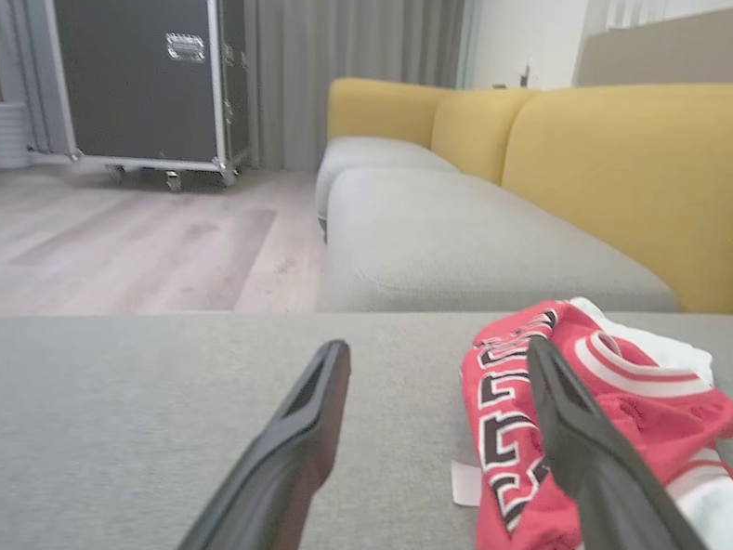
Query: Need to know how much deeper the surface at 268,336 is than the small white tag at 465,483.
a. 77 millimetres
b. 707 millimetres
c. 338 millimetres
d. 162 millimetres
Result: d
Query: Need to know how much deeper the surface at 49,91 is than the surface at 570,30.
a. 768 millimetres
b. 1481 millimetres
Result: b
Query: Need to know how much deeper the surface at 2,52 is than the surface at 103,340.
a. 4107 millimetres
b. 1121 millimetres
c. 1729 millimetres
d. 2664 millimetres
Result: d
